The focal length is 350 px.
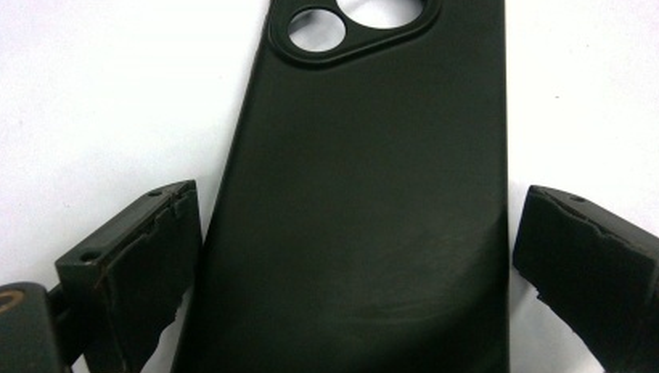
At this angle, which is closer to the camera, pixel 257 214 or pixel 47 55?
pixel 257 214

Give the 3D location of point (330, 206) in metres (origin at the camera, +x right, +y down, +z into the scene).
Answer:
(0.000, 0.005, 0.085)

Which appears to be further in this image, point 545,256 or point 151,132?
point 151,132

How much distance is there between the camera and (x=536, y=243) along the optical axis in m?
0.079

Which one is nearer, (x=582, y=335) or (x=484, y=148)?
(x=582, y=335)

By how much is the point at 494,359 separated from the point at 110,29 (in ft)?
0.502

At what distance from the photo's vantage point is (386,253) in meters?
0.082

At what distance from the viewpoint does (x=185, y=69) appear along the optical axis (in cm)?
11.6

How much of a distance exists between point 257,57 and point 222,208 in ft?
0.156

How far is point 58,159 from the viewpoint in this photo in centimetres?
10.4

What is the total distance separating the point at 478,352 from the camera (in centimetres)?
7.6

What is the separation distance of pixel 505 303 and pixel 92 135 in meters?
0.125

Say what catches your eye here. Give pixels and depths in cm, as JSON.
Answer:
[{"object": "black phone case", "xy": [364, 204], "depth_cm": 8.5}]

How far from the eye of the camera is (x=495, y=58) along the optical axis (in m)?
0.101

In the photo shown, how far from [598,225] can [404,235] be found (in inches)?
1.47

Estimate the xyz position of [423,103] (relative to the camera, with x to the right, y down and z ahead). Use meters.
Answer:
(0.025, -0.022, 0.093)

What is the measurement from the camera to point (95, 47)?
11.8 centimetres

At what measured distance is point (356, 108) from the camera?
93 millimetres
